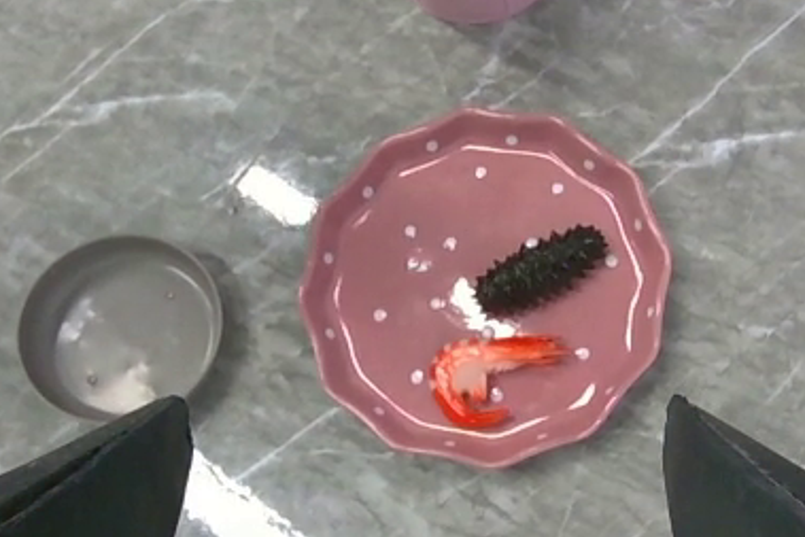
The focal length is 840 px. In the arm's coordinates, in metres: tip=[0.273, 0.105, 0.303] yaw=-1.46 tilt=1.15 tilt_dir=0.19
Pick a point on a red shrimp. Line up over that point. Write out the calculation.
Red shrimp: pixel (464, 368)
Spot straight below the gripper: (551, 501)
Offset right in the picture ≈ -0.042 m
Offset up in the picture ≈ 0.066 m
Picture right, in the arm's axes = (cos(yaw), sin(yaw)) = (cos(-1.46), sin(-1.46)) = (0.111, -0.994)
Picture up, in the arm's axes = (-sin(yaw), cos(yaw)) = (0.994, 0.111)
Move = offset right * picture right + offset up * picture up = -0.042 * (0.111, -0.994) + 0.066 * (0.994, 0.111) = (0.061, 0.049) m
New position = tip + move = (0.273, 0.105) + (0.061, 0.049) = (0.334, 0.154) m
Distance to move = sqrt(0.061^2 + 0.049^2) = 0.078 m
Lined up to begin with (within 0.02 m)? 0.078 >= 0.02, so no
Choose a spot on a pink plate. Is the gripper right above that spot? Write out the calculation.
Pink plate: pixel (374, 247)
Spot straight below the gripper: (551, 501)
Offset right in the picture ≈ -0.094 m
Offset up in the picture ≈ 0.139 m
Picture right, in the arm's axes = (cos(yaw), sin(yaw)) = (cos(-1.46), sin(-1.46)) = (0.111, -0.994)
Picture up, in the arm's axes = (-sin(yaw), cos(yaw)) = (0.994, 0.111)
Move = offset right * picture right + offset up * picture up = -0.094 * (0.111, -0.994) + 0.139 * (0.994, 0.111) = (0.128, 0.109) m
New position = tip + move = (0.273, 0.105) + (0.128, 0.109) = (0.401, 0.214) m
Distance to move = sqrt(0.128^2 + 0.109^2) = 0.168 m
Lined up (within 0.02 m)? 0.168 >= 0.02, so no
